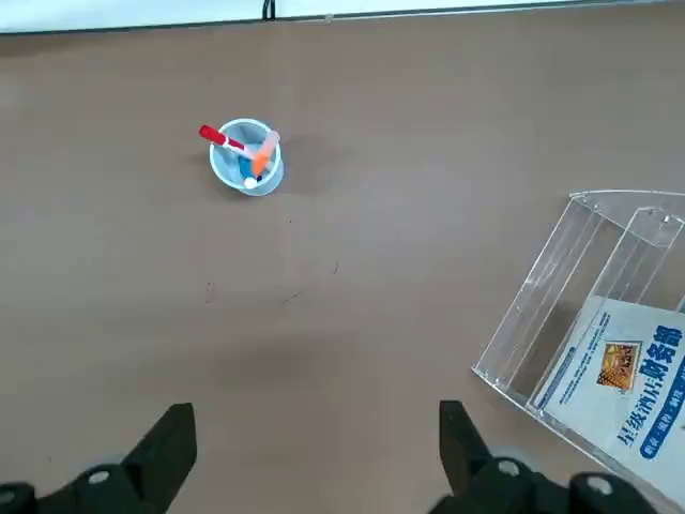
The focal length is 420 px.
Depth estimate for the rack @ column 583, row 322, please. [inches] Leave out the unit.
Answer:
21.6
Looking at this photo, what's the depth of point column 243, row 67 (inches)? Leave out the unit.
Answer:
24.6
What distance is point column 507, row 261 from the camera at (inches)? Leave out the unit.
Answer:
25.1
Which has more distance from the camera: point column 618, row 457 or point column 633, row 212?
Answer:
point column 633, row 212
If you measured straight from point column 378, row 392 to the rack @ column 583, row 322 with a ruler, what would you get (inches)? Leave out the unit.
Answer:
12.1
